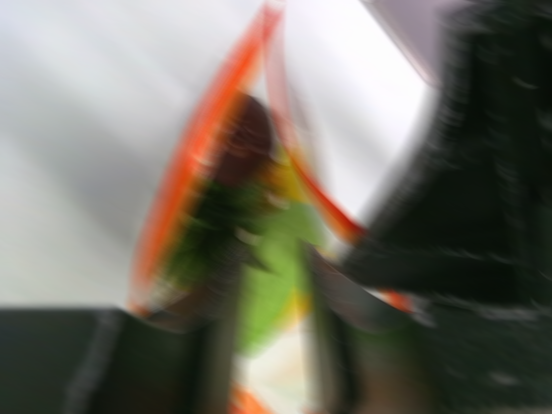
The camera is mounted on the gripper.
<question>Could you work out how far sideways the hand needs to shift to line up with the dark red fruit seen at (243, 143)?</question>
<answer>Left: 13 mm</answer>
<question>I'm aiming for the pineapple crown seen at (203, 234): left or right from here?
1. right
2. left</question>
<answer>2</answer>
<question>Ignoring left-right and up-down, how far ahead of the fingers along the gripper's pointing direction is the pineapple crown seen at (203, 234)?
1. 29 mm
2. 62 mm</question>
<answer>1</answer>
